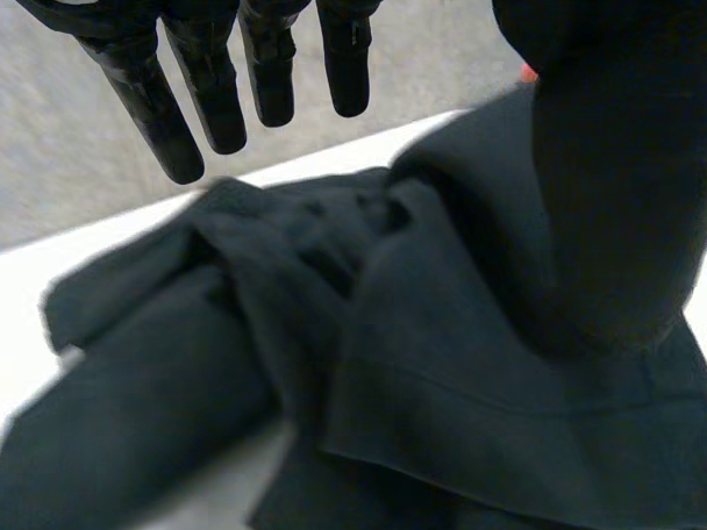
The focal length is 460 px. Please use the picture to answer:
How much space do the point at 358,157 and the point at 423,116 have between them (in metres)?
0.275

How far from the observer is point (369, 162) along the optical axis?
699 mm

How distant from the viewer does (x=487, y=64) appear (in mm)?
994

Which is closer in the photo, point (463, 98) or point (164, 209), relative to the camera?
point (164, 209)

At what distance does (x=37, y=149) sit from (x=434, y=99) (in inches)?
27.43

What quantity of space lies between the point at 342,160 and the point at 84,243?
38.6 cm

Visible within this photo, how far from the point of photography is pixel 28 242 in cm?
62.0

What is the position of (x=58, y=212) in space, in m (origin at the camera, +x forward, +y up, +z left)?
(0.631, 0.073, 0.407)

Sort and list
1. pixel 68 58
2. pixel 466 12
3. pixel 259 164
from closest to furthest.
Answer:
pixel 68 58
pixel 259 164
pixel 466 12

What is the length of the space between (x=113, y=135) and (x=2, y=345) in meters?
0.377

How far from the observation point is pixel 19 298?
446mm

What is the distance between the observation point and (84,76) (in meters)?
0.603

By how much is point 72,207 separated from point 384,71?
1.878 feet

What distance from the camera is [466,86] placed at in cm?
97.7

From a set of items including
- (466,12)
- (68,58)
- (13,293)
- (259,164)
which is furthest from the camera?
(466,12)

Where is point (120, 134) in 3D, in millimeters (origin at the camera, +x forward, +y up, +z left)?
(645, 184, 328)

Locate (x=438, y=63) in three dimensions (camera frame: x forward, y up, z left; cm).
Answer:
(91.9, 40.6, -17.2)

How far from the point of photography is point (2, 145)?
0.577 metres

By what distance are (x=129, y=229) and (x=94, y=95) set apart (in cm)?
18.9

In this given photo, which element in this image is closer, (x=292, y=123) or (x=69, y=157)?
(x=69, y=157)

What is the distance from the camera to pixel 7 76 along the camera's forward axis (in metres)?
0.561

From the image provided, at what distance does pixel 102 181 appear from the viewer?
65.0cm

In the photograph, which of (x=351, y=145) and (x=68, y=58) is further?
(x=351, y=145)
